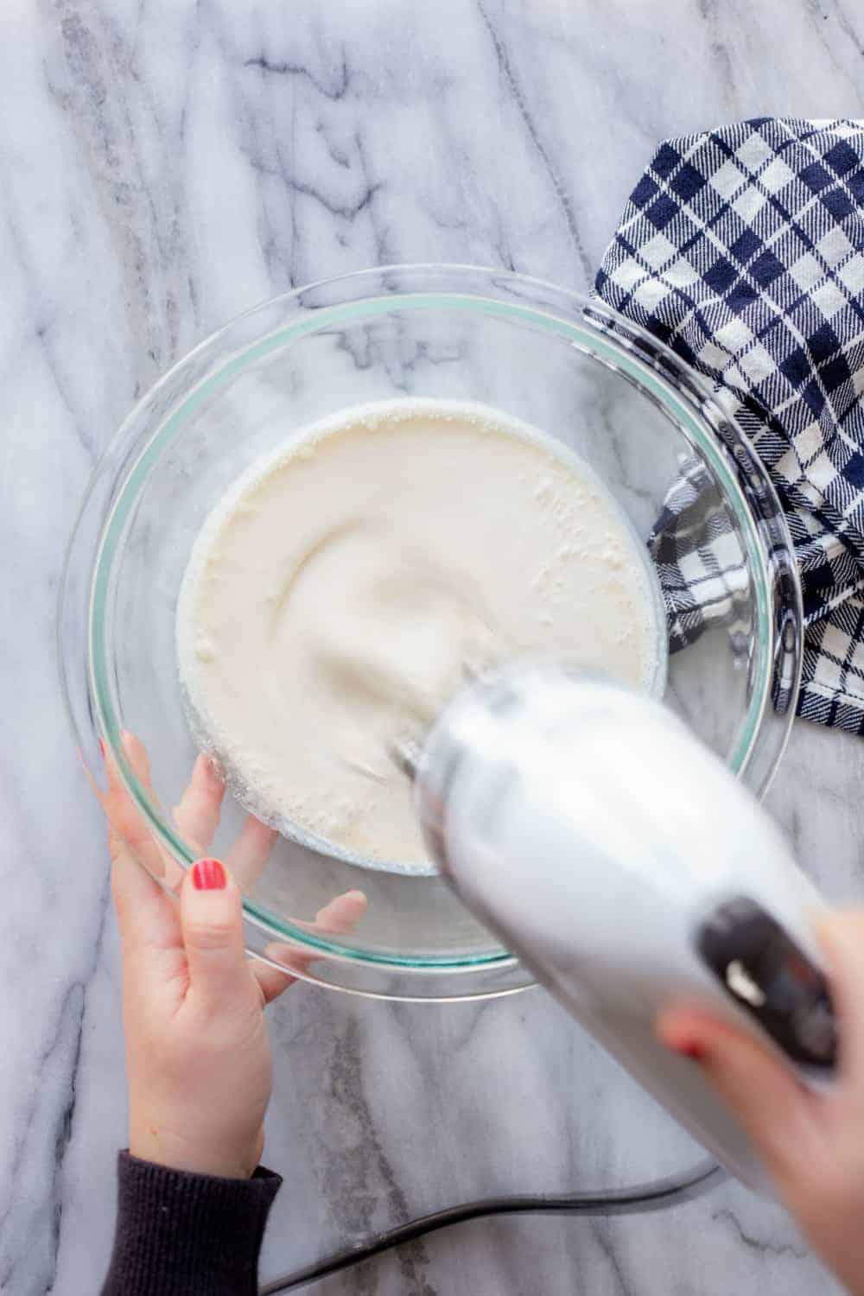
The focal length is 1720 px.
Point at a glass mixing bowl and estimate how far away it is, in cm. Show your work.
Location: (370, 365)
Opposite edges: (79, 743), (711, 401)
Size in pixels = √((711 − 79)² + (743 − 401)²) = 719 px
Actual size ≈ 26.7 cm
Distance = focal length × actual size ÷ size in pixels = 1720 × 26.7 ÷ 719 = 63.9 cm
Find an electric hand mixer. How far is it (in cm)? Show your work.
Location: (627, 879)
Opposite edges: (464, 692), (806, 1081)
Size in pixels = √((806 − 464)² + (1081 − 692)²) = 518 px
Actual size ≈ 13.1 cm
Distance = focal length × actual size ÷ size in pixels = 1720 × 13.1 ÷ 518 = 43.5 cm
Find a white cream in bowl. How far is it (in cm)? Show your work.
Location: (396, 603)
Opposite edges: (197, 735), (589, 471)
Size in pixels = √((589 − 197)² + (735 − 471)²) = 473 px
Actual size ≈ 17.4 cm
Distance = focal length × actual size ÷ size in pixels = 1720 × 17.4 ÷ 473 = 63.3 cm
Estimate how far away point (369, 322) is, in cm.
64.2
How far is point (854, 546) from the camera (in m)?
0.647
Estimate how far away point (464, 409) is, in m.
0.642
